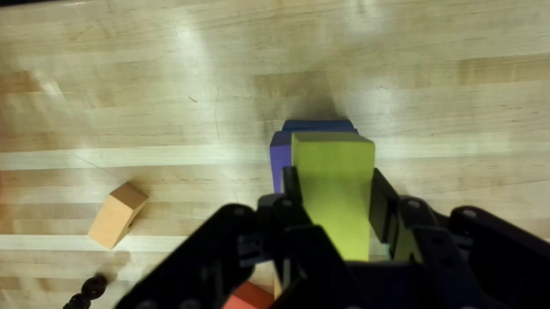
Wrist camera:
Question: With the origin at the wooden block seen at <125, 202> and x increasing to the right in the image, is the yellow-green block seen at <333, 155>'s x coordinate positive or negative?
A) negative
B) positive
Answer: B

Question: Loading items starting from the right side of the image, is the wooden block seen at <125, 202> loaded after or before the yellow-green block seen at <333, 155>?
A) after
B) before
Answer: A

Question: Advising a photographer using on-camera flash on two matching objects: which risks being underexposed, the wooden block seen at <125, 202> or the yellow-green block seen at <333, 155>?
A) the yellow-green block
B) the wooden block
Answer: B

Question: Would a camera move just long enough to touch the yellow-green block seen at <333, 155> be too short to touch the wooden block seen at <125, 202>?
A) yes
B) no
Answer: A

